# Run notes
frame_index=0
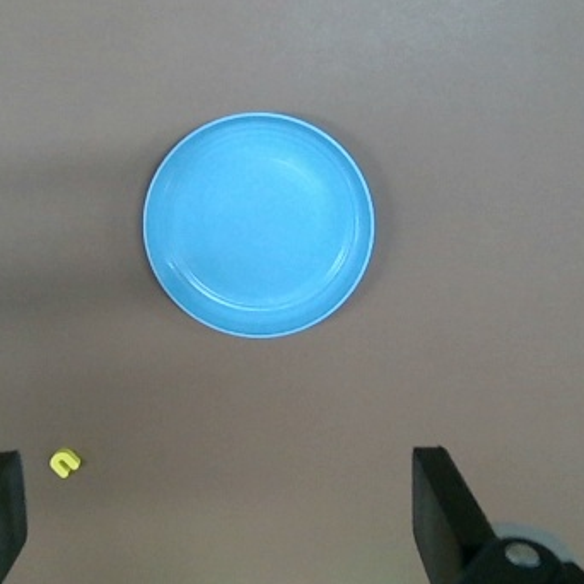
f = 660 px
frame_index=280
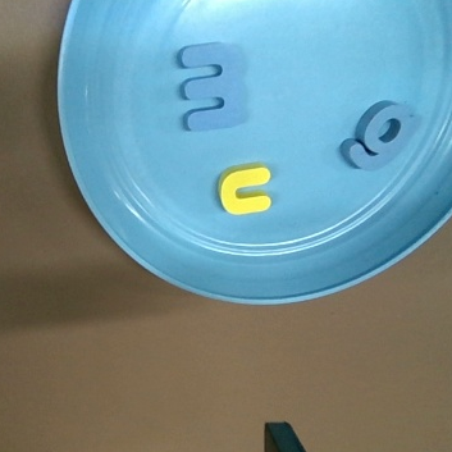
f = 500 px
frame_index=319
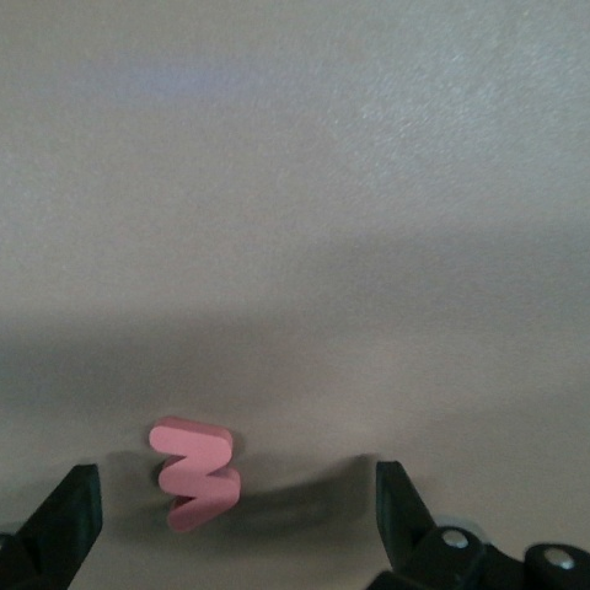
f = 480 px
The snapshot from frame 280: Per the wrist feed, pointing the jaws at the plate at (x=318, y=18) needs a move up.
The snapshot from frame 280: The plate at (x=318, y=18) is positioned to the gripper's right.
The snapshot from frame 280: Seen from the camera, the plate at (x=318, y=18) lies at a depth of 8.3 inches.
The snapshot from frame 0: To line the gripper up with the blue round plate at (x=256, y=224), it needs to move 0.3 inches right.
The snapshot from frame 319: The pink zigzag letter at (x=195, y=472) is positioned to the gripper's left.
